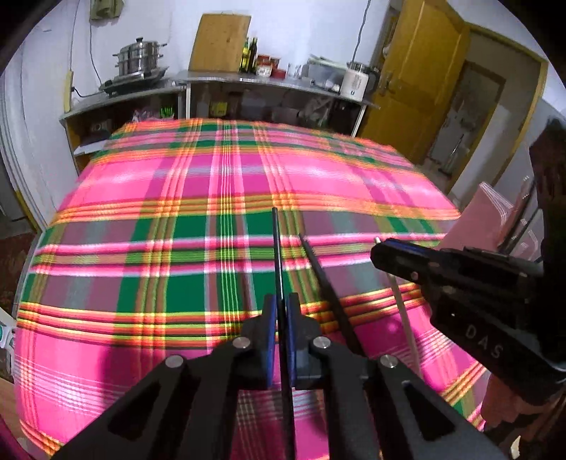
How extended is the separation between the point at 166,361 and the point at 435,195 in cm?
53.7

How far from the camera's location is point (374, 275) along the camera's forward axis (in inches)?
8.61

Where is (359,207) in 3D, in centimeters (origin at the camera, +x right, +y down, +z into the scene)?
(11.1, -5.0, 28.6)

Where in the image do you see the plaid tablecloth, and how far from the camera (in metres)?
(177, 218), 0.216 metres

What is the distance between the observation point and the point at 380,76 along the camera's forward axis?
963 mm

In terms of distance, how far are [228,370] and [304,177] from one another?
11.00 inches

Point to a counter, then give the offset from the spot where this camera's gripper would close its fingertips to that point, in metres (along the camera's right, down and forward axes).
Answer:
[247,79], offset (-0.157, -0.842, 0.715)

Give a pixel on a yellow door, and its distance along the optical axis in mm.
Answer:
(417, 81), 990 mm

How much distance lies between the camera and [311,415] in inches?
4.85

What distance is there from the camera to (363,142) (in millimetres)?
506

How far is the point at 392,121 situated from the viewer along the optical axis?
49.24 inches

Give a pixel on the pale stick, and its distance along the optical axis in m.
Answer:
(403, 310), 0.134 m

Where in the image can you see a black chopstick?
[277, 248]

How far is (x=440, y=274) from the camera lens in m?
0.088

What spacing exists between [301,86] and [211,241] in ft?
3.700

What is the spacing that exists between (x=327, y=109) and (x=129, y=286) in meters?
1.595

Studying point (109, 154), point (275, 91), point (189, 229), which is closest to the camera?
point (189, 229)

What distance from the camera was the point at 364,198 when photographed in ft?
1.003

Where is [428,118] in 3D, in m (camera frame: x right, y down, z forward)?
(1.237, -1.044, 1.272)

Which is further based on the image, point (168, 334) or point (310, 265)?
point (310, 265)

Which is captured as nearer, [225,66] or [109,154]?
[109,154]

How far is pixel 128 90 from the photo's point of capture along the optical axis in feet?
2.158
